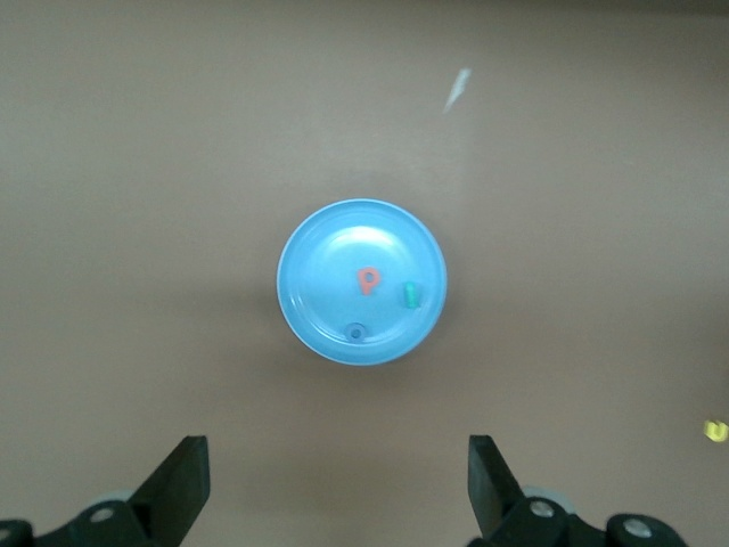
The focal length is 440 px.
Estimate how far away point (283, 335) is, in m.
0.549
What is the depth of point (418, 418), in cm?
56.9
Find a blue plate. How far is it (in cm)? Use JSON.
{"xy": [362, 279], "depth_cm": 53.9}
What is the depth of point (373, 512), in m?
0.584
